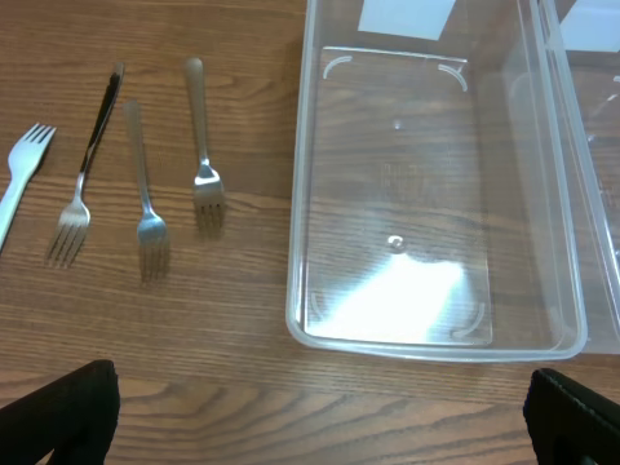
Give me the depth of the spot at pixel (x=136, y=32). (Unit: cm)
42.3 cm
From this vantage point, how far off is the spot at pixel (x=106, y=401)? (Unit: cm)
9.2 cm
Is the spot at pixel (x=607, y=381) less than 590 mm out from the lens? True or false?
True
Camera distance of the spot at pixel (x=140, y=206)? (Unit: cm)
36.2 cm
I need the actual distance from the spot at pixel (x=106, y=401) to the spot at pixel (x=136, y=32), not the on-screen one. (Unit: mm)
426 mm
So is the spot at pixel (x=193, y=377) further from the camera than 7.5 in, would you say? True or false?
True
